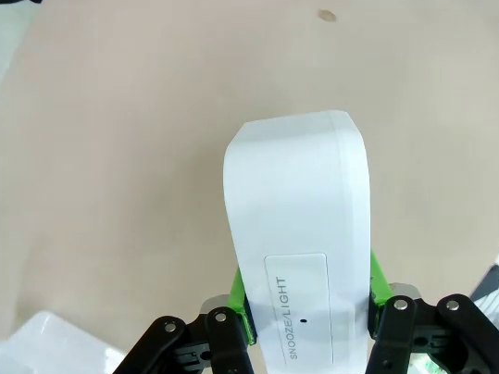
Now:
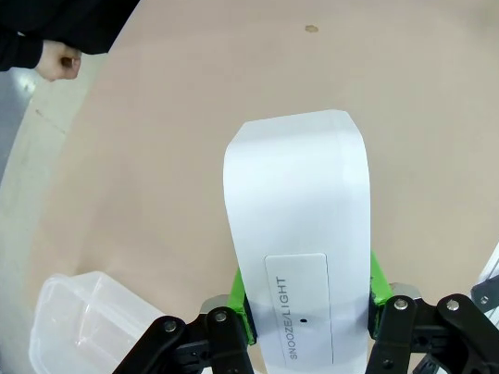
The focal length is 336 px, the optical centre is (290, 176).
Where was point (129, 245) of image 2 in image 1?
[77, 285]
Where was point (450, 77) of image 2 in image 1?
[477, 100]
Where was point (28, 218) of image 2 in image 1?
out of view
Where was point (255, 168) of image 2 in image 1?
moved
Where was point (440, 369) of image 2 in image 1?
hidden
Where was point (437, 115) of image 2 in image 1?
[457, 143]
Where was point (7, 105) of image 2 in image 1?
out of view
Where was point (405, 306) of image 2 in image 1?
on the gripper
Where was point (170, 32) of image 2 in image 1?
out of view
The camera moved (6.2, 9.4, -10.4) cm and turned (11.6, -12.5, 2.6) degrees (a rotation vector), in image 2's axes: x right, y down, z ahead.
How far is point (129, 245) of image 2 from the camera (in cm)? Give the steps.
Match in image 1: (77, 285)
Lens distortion: too large to triangulate
Depth by eye ≈ 41.3 cm
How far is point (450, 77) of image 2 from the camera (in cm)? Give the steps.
Match in image 1: (477, 100)
Lens distortion: too large to triangulate
Depth by eye ≈ 38.4 cm
